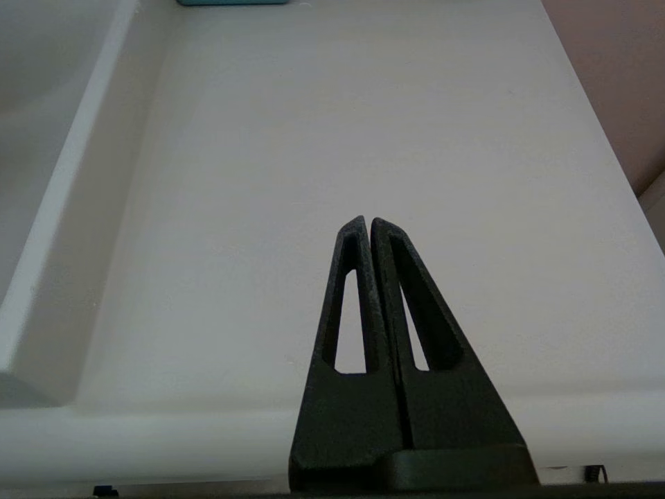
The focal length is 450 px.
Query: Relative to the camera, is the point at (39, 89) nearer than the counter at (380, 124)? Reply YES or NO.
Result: NO
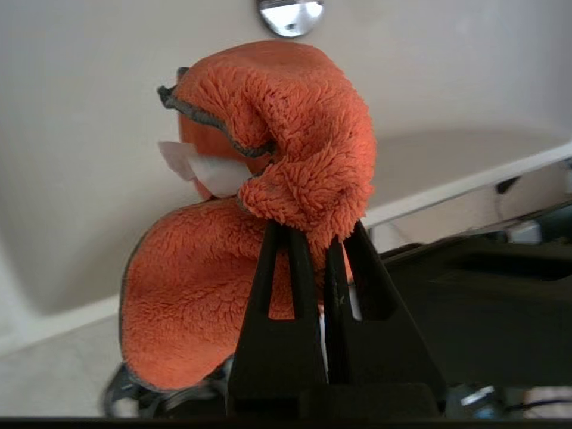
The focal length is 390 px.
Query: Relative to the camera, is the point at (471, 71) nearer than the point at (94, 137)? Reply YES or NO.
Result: NO
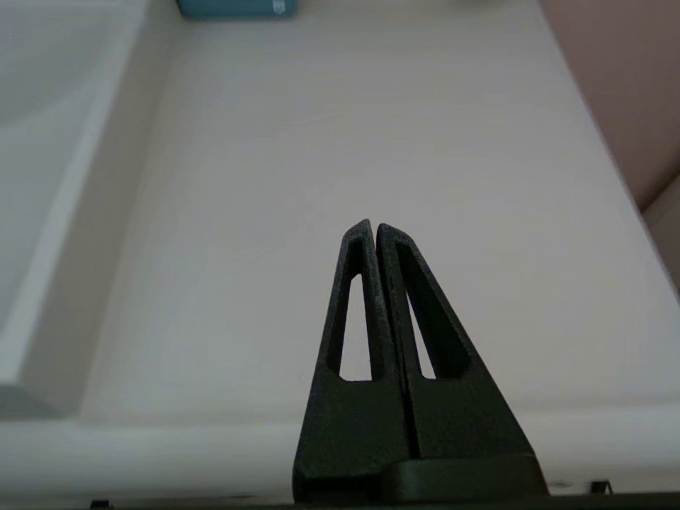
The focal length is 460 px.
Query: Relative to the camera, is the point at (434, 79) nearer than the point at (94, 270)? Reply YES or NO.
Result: NO
